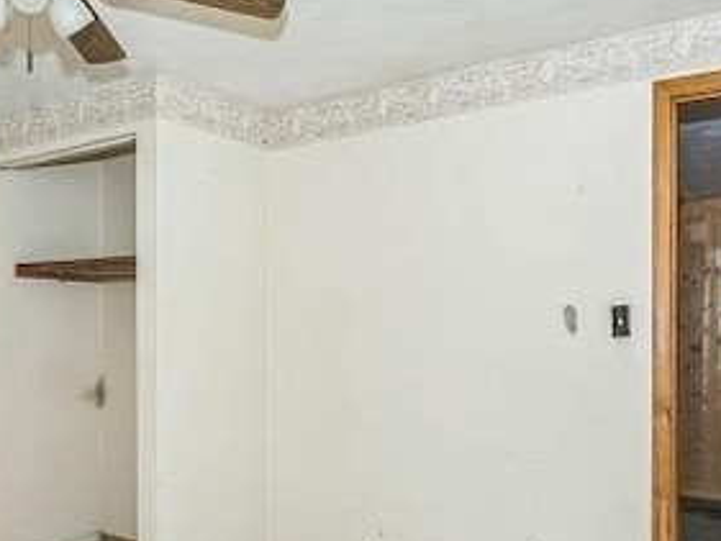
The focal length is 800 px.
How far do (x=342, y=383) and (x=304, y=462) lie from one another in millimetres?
440

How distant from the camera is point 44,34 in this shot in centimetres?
299

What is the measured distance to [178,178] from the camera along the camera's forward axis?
3452 mm

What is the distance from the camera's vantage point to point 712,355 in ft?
19.3

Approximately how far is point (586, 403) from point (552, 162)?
918 millimetres

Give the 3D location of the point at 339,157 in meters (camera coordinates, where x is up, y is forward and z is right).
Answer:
(0.50, 3.67, -0.09)

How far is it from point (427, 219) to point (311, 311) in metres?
0.74

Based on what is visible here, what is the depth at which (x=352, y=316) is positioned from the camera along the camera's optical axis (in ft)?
11.8

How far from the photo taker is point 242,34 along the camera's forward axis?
2916 mm

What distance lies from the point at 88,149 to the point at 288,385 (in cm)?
143

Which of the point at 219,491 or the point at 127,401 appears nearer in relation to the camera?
the point at 219,491

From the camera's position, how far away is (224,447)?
3610mm

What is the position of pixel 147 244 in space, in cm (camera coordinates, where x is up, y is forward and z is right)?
(10, 338, -89)

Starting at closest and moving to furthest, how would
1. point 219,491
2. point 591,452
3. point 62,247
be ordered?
point 591,452 → point 219,491 → point 62,247

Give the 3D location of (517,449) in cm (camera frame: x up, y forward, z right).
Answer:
(-71, 308, 62)

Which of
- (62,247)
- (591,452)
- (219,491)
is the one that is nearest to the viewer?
(591,452)

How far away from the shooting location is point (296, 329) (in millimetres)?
3779

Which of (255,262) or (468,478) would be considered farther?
(255,262)

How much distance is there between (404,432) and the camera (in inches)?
134

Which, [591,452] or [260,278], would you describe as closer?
[591,452]

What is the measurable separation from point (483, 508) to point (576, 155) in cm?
143

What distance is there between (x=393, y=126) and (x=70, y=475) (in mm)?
2662

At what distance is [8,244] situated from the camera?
4.21m
